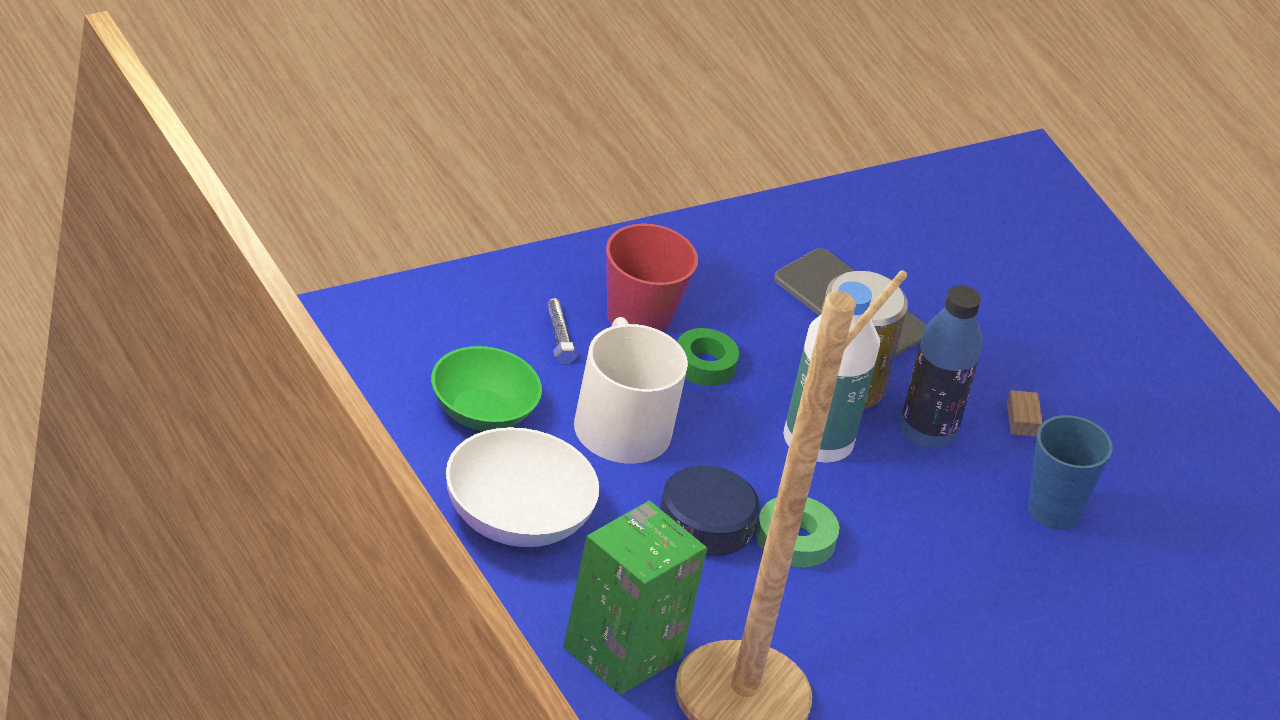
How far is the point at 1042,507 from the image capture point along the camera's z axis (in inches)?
177.51

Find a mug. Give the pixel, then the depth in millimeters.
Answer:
(630,393), 4441 millimeters

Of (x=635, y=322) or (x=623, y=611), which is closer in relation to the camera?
(x=623, y=611)

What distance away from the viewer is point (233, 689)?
4276 mm

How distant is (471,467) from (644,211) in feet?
4.711

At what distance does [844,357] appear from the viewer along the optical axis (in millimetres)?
4458

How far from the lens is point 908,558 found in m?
4.463

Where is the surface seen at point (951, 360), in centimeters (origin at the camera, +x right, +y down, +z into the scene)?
(27.6, 0.0, 450.6)

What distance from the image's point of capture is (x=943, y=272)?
15.627 feet

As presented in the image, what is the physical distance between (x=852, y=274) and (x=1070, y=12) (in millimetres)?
1753

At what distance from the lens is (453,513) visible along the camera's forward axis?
441.3 cm

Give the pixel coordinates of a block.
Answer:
[1024,413]

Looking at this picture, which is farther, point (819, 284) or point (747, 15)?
point (747, 15)

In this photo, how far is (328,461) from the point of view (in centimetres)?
399.5

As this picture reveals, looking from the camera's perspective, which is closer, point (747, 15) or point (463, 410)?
point (463, 410)

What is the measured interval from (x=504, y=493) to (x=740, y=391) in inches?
10.83

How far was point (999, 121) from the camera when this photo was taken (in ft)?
19.901

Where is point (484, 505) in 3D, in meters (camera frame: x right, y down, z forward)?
(-0.135, 0.126, 4.420)

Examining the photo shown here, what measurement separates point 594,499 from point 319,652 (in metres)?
0.387
